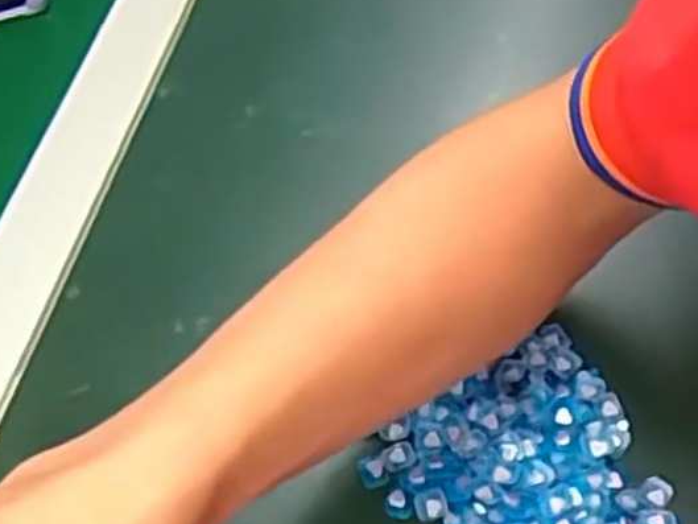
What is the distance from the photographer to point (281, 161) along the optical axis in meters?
0.48

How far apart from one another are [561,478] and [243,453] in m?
0.17

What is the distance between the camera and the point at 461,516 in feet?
1.16

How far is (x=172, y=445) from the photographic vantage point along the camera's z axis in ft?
0.72

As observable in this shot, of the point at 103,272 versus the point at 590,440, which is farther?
the point at 103,272

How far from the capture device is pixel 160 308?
43.0 centimetres

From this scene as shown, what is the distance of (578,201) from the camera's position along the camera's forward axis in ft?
1.08

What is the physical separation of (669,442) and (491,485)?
0.251 feet

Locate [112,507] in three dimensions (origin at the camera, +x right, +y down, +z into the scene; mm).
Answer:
(-49, 51, 206)

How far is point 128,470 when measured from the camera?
214 millimetres

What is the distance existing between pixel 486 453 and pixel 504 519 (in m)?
0.03

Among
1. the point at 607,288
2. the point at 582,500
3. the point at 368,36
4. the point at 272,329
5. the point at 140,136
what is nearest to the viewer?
the point at 272,329

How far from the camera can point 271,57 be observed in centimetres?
51.9

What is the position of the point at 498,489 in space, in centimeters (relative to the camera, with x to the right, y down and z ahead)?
(5.3, 8.1, 35.3)

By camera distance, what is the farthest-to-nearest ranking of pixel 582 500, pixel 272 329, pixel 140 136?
pixel 140 136, pixel 582 500, pixel 272 329

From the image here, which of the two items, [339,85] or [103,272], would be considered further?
[339,85]

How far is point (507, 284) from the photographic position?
30.9 cm

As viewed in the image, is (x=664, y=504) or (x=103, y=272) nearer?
(x=664, y=504)

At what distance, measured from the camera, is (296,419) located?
246mm

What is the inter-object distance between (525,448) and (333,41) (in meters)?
0.26

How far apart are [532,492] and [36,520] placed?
0.20 meters

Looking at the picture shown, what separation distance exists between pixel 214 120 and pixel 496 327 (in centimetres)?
23.0

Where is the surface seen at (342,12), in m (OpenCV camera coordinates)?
(-0.004, -0.137, 0.551)
